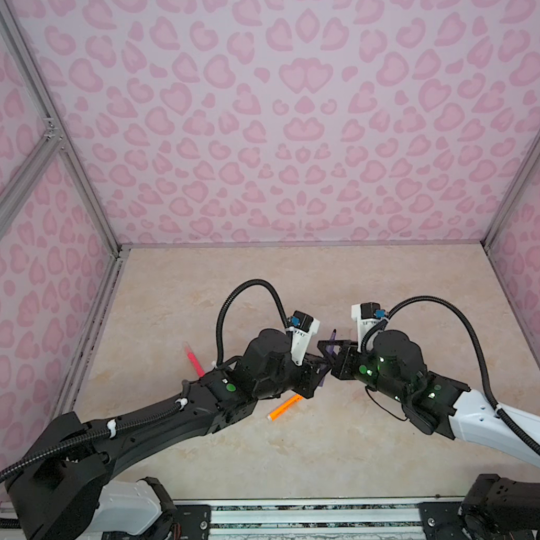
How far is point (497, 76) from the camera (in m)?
0.884
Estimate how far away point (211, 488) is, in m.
0.802
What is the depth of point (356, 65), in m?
0.875
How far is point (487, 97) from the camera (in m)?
0.919
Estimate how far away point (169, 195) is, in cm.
112.2
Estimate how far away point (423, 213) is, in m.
1.183
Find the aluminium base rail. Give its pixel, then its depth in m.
(235, 526), 0.761 m
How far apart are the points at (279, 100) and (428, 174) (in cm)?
45.6
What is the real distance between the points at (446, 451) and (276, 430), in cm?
36.8
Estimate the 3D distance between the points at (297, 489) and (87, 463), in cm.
50.0
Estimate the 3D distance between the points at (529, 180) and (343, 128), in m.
0.529
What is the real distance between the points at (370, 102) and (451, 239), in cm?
55.0
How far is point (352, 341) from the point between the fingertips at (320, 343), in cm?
9.2
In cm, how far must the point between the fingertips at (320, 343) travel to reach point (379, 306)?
14.7
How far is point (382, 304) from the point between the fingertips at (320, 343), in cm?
15.4
